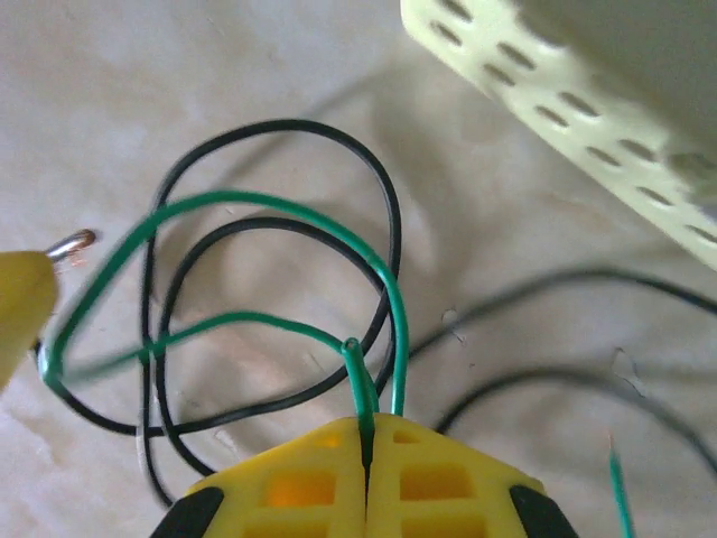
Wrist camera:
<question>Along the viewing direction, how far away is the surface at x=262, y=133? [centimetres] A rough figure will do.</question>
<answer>12 cm</answer>
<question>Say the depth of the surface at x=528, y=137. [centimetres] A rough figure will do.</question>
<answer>12 cm</answer>
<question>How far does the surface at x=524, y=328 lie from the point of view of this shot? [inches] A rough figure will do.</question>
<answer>5 in</answer>
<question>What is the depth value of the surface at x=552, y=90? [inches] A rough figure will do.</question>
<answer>3 in</answer>
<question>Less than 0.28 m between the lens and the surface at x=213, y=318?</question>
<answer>Yes</answer>
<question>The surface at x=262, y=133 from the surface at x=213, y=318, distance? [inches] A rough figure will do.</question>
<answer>2 in</answer>
